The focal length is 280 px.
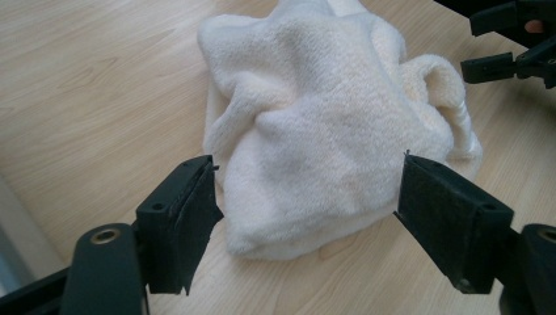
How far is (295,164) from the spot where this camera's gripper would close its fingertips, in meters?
0.05

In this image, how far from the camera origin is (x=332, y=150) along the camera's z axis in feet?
0.52

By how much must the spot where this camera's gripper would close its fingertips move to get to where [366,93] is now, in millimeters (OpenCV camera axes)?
(37, -40, 39)

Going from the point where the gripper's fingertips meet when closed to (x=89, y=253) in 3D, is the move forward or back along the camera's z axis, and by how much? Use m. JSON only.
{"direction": "back", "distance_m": 0.053}

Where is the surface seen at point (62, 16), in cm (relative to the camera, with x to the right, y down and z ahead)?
(-23.9, -15.7, 31.4)

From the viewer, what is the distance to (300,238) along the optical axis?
17.8 cm

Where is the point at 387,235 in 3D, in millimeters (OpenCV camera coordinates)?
(85, 60, 217)

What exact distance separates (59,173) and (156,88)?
10.9cm

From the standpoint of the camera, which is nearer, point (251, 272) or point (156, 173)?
point (251, 272)

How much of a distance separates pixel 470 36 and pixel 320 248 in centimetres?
34.7

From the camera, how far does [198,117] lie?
25.9 centimetres

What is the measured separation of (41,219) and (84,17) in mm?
237

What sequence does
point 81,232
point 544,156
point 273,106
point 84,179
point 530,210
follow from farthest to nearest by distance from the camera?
point 544,156 → point 530,210 → point 84,179 → point 81,232 → point 273,106

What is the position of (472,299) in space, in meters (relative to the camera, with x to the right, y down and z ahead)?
(0.139, 0.101, 0.199)

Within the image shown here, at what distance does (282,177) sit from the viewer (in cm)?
17.2

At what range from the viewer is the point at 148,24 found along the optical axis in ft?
1.05

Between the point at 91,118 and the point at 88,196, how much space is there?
7.6 cm

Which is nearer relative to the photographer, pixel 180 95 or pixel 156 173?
pixel 156 173

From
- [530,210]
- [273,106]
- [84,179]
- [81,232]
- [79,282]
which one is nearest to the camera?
[79,282]

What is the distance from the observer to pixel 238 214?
0.18 m

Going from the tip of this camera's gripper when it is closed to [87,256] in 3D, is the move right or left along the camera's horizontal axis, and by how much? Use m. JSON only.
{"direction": "left", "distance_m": 0.050}

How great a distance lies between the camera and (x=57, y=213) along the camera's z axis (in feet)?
0.67

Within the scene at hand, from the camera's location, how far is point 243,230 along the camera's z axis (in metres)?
0.17

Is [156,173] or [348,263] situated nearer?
[348,263]

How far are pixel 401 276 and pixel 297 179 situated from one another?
113 mm

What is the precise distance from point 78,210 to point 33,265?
0.136ft

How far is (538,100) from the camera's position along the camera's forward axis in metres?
0.31
